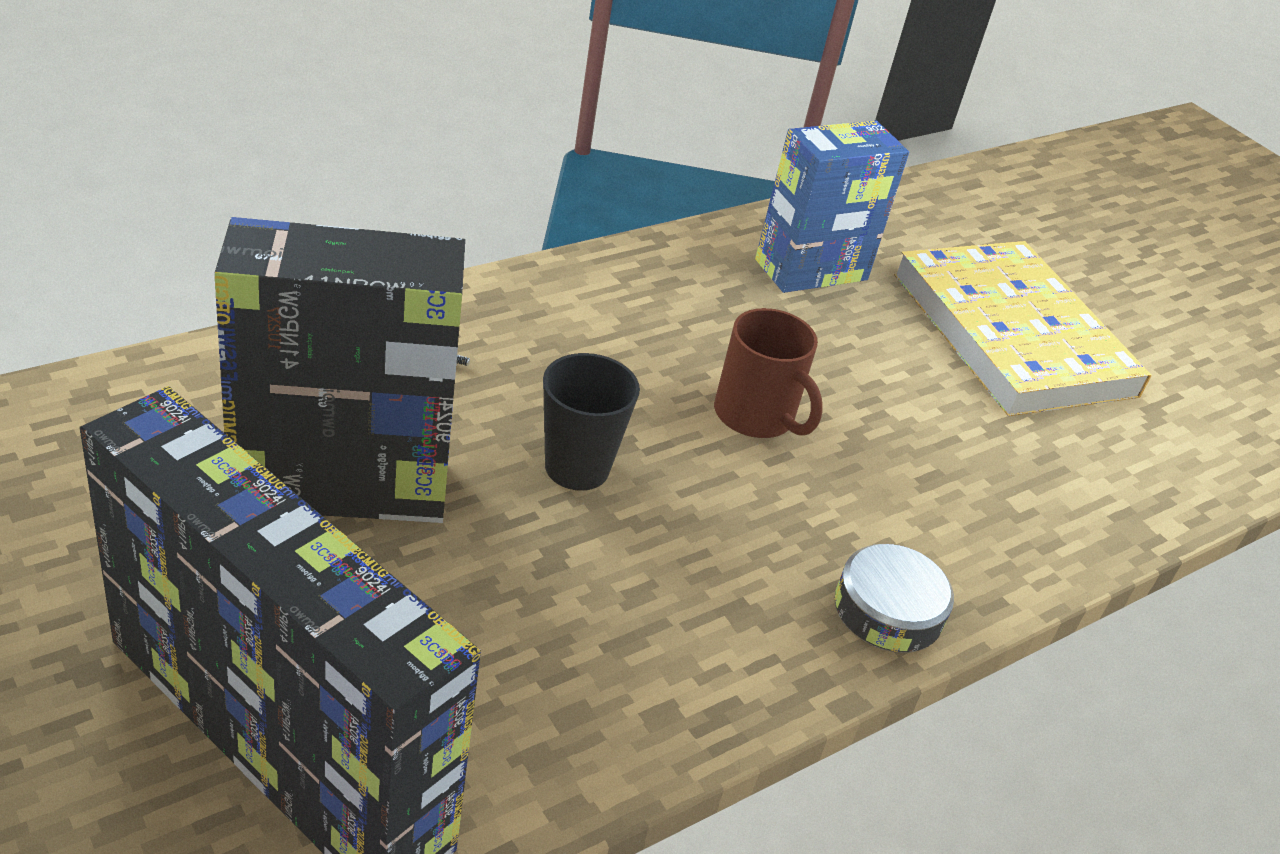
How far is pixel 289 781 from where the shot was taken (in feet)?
2.622

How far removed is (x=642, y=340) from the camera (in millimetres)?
1245

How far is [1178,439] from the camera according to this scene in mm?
1259

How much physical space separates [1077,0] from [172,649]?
4.366 meters

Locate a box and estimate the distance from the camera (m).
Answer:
[830,204], 1.283 m

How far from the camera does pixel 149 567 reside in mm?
801

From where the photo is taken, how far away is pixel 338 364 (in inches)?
36.39

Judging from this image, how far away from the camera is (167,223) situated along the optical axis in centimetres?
279.4

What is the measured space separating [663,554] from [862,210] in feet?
1.474

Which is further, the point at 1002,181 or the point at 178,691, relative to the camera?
the point at 1002,181

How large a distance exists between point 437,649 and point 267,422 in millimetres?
324

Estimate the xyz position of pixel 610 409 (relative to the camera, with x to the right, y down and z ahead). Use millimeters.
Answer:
(-24, -14, 1089)

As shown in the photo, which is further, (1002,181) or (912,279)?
(1002,181)

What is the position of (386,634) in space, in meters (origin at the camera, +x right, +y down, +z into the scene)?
(-0.131, 0.107, 0.700)

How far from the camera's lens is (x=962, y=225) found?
149.1cm

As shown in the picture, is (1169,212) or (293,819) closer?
(293,819)

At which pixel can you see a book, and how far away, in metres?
(1020, 328), 1.304 metres

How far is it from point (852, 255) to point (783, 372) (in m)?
0.272

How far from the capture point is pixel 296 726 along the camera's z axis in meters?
0.756
